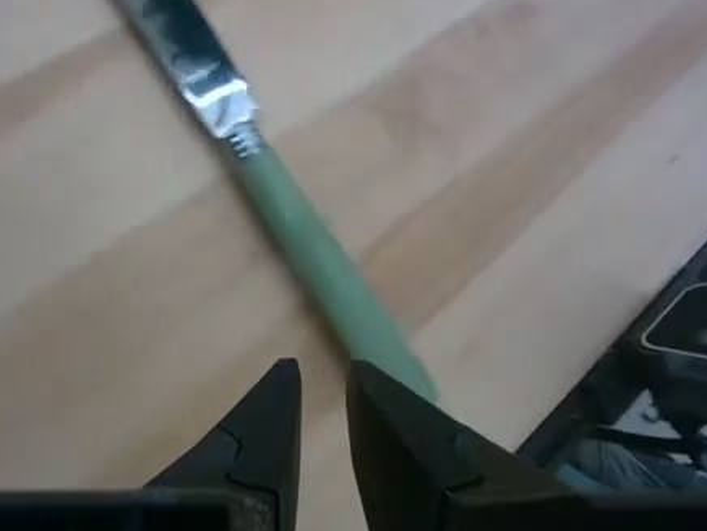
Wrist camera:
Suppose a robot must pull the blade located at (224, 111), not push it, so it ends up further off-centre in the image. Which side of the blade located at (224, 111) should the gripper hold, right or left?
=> Left
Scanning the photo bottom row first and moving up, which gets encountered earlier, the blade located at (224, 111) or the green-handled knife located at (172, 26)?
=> The blade
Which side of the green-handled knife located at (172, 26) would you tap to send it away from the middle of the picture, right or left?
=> Right
